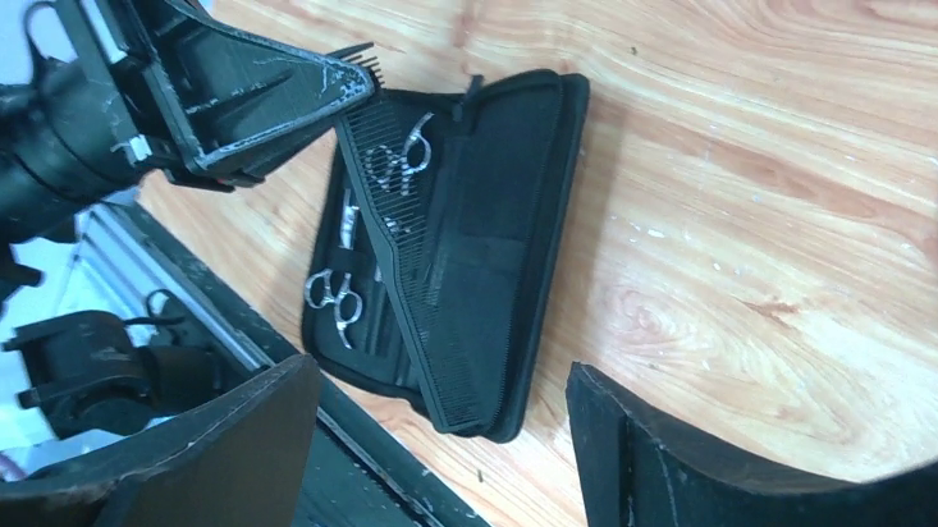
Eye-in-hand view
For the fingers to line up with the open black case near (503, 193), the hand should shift 30 mm right.
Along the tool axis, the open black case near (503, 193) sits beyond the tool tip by 188 mm.
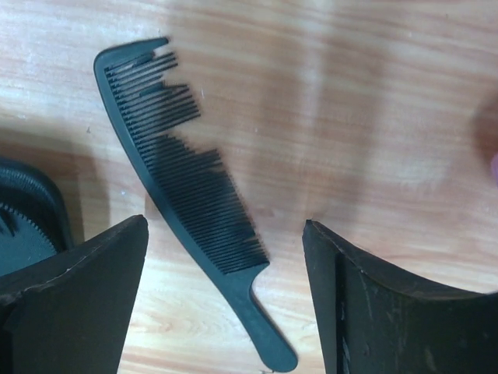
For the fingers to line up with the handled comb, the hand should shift 11 mm left.
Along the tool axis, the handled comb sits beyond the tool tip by 7 mm.
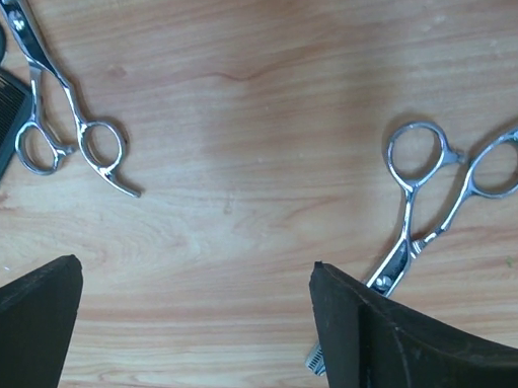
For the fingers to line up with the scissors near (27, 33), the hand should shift 80 mm left.
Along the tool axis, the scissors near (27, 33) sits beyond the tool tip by 112 mm.
